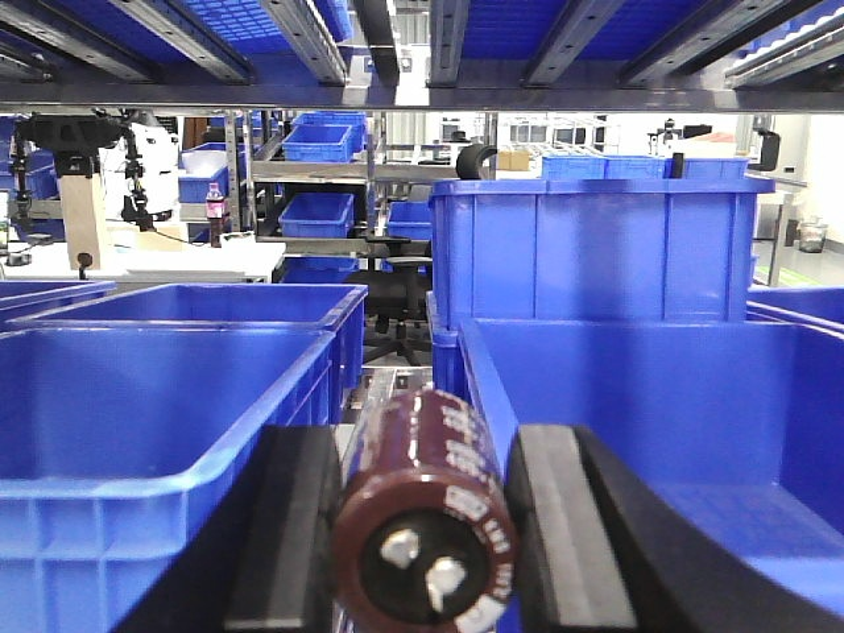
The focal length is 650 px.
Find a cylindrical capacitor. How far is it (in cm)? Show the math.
Position in the image: (434, 462)
Endpoints: (340, 510), (508, 510)
Size in the image = 508 − 340 = 168 px
True size ≈ 2.6 cm
Distance = focal length × true size ÷ size in the image = 650 × 2.6 ÷ 168 = 10.1 cm
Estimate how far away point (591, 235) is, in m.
0.678
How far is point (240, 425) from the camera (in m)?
0.354
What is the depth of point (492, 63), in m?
0.974
